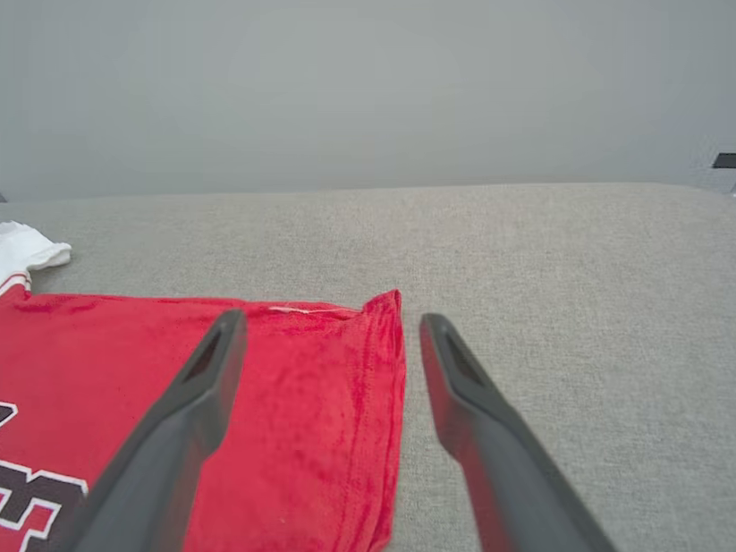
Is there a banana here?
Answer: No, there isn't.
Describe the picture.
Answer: A red garment or cloth with black and white markings lies on a grey surface between two blurry gripper fingers, with some white fabric at the left edge.
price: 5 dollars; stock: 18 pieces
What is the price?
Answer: 5 dollars
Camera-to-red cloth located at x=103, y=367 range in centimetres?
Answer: About 25.9 cm
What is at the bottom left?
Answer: It is a red piece of fabric with black and white markings.
